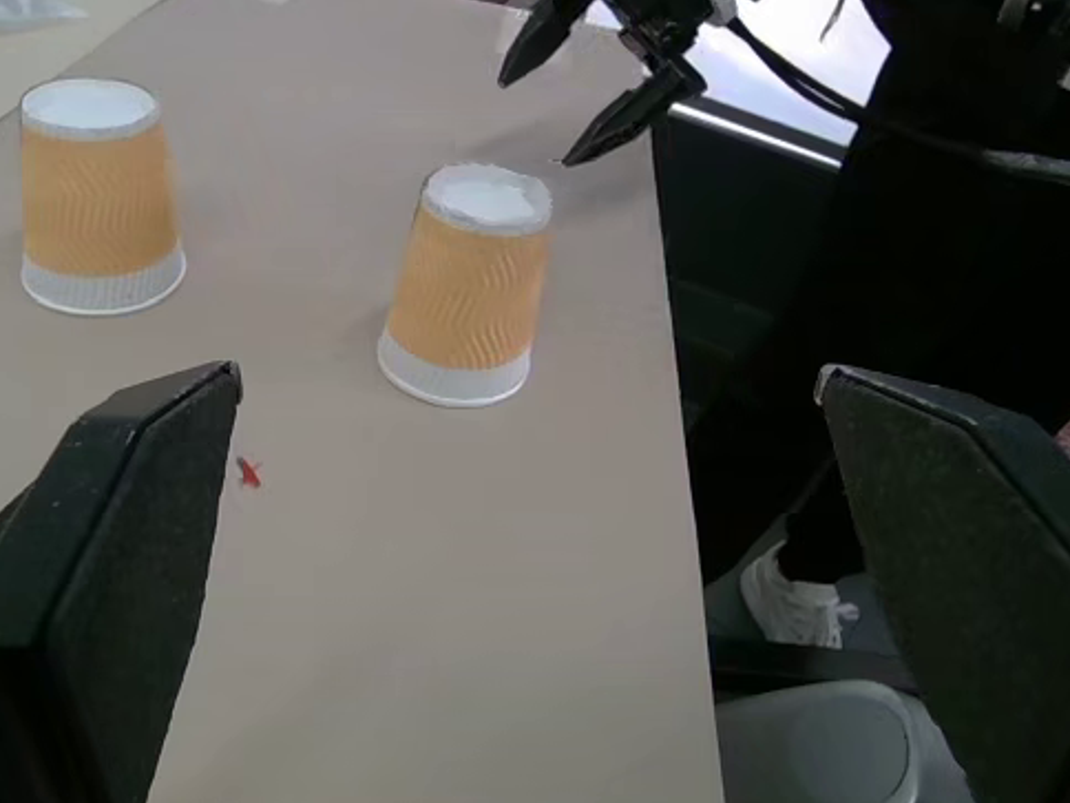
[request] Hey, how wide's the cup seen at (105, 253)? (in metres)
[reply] Just about 0.059 meters.
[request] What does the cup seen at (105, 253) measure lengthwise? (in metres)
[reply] around 0.099 meters
